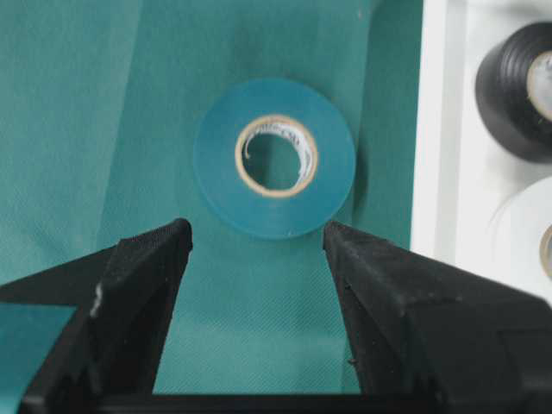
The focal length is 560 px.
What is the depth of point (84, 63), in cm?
25.2
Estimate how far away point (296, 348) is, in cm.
25.4
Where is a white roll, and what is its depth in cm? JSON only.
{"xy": [520, 235], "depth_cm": 25.2}
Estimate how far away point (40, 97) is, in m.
0.246
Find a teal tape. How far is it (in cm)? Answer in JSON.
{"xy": [265, 216], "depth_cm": 24.0}
